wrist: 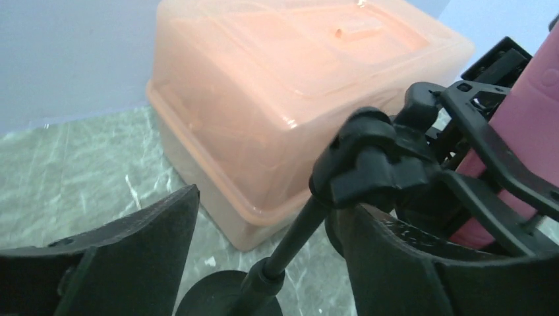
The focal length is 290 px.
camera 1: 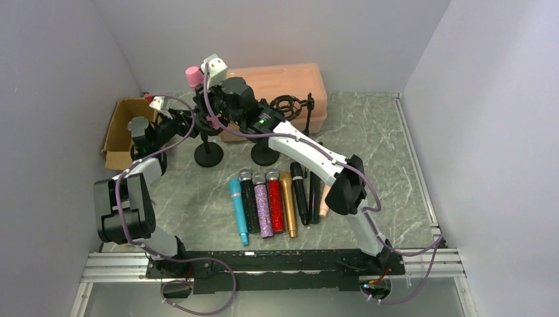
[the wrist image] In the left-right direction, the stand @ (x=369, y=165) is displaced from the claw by 41 millimeters right.
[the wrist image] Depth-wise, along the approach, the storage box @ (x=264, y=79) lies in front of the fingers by 99 millimeters.
